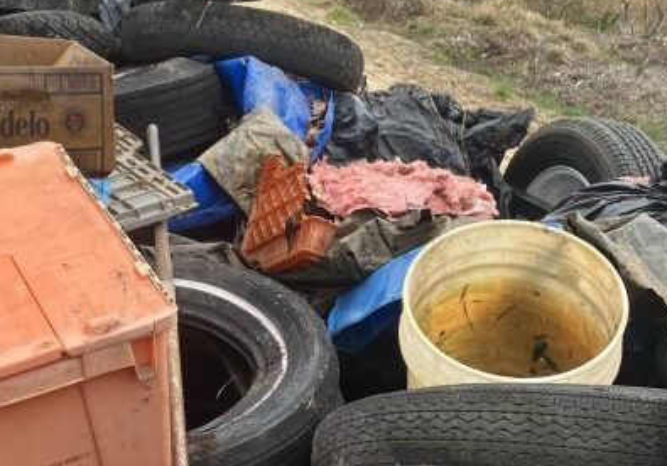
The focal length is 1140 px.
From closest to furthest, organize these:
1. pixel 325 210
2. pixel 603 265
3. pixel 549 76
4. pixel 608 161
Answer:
pixel 603 265, pixel 325 210, pixel 608 161, pixel 549 76

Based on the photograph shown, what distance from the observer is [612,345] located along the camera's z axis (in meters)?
2.78

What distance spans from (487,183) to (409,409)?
2.58 m

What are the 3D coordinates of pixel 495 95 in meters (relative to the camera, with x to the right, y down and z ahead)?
(1.55, -1.31, 11.33)

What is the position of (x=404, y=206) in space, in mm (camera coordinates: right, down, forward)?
(225, -82, 3716)

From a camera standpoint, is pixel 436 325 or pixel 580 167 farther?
pixel 580 167

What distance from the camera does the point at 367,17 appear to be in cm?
1464

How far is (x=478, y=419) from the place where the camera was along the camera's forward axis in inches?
94.0

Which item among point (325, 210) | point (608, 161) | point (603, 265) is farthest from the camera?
point (608, 161)

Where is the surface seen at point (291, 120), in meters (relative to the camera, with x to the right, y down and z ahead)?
(-0.16, -0.43, 4.42)

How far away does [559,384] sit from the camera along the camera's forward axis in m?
2.48

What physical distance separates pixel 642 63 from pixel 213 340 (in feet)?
37.4

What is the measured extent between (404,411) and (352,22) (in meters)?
12.0

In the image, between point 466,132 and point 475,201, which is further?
point 466,132

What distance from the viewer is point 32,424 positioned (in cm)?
182

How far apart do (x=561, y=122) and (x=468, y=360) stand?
2028mm

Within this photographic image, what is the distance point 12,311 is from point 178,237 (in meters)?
1.88

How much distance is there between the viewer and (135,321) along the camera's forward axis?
1847 millimetres

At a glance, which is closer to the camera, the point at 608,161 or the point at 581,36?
the point at 608,161

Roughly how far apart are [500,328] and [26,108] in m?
1.49

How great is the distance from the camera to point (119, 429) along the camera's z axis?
75.9 inches

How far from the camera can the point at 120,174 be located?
10.7ft

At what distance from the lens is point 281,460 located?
2636 millimetres
